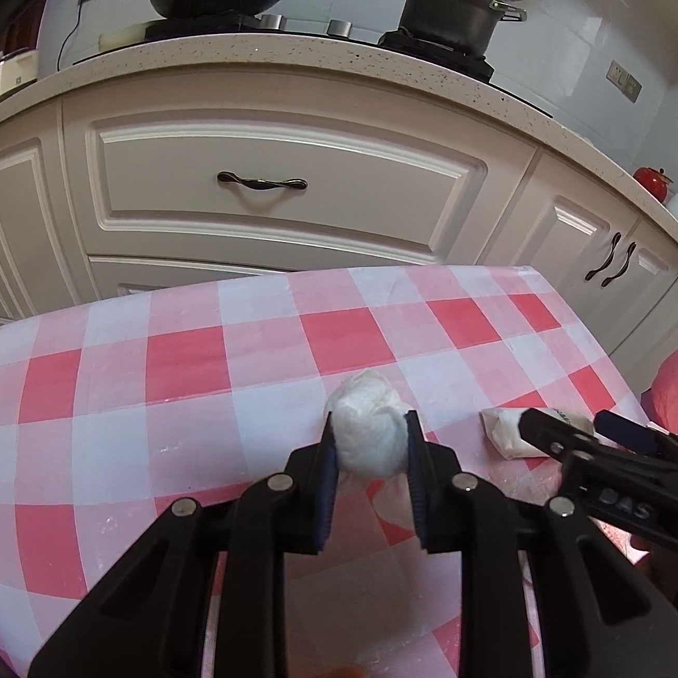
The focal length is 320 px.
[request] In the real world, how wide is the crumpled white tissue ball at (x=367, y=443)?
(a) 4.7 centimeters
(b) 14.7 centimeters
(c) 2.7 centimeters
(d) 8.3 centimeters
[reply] c
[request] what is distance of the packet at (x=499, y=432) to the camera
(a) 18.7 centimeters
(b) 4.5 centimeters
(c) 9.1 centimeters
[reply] a
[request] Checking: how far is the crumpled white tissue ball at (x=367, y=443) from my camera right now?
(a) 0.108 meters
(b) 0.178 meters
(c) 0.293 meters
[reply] a
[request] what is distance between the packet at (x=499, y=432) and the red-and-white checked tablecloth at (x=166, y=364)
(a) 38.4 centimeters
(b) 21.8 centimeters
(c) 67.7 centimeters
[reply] b
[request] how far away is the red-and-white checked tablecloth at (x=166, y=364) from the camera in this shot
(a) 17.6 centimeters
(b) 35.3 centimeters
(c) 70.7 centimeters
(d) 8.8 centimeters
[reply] a
